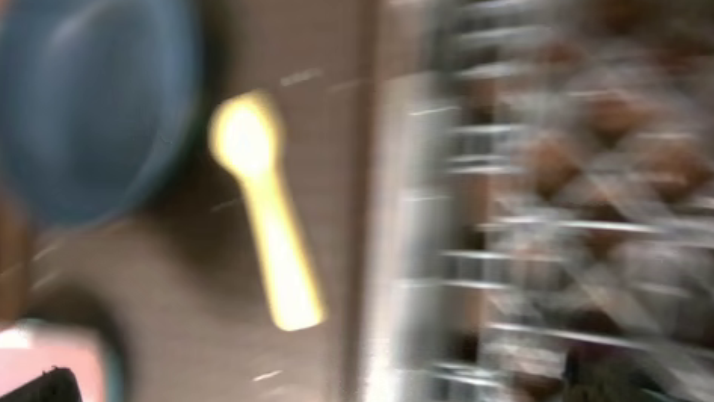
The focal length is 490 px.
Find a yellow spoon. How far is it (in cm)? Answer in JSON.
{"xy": [245, 127], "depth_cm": 32.7}
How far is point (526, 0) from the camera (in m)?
0.253
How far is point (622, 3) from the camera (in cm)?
24.0
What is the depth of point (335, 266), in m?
0.304
